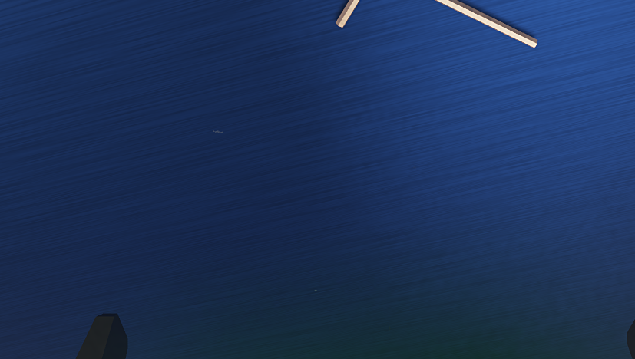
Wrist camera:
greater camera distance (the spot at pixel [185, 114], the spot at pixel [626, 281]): The spot at pixel [626, 281].
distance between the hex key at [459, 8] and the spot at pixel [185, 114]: 104 millimetres.
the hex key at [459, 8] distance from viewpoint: 211 millimetres.
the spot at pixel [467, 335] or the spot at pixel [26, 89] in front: The spot at pixel [26, 89].
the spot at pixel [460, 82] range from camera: 236 millimetres.
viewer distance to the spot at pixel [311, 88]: 233 millimetres.
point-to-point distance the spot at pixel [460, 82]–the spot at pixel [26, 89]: 154 millimetres.
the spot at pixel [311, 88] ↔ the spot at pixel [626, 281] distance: 208 millimetres.
